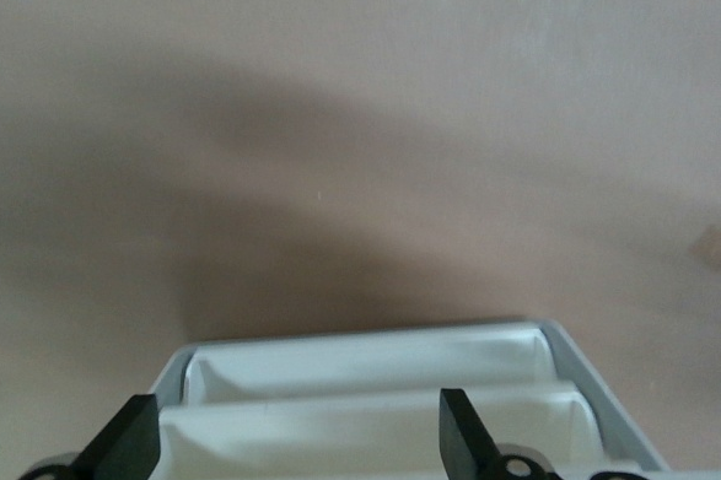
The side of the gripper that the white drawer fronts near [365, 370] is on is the right.
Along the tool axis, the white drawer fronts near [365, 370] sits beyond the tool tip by 7 inches.
